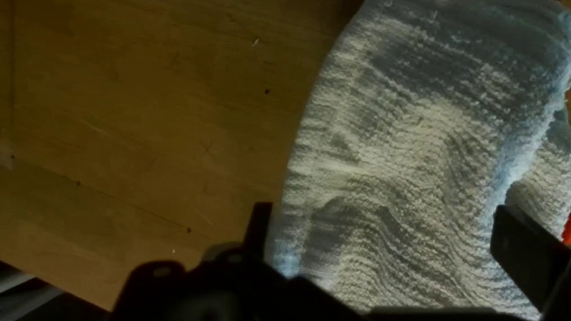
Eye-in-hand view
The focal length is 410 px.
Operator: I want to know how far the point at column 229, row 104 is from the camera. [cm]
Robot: 37.5 centimeters.
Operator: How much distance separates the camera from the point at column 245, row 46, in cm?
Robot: 35.4 centimeters.
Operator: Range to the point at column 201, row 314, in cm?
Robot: 11.3 centimeters.
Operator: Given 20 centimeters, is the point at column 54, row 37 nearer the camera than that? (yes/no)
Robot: No.
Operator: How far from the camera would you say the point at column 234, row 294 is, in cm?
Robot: 10.6 centimeters.
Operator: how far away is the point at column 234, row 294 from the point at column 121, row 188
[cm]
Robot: 36.8 centimeters.
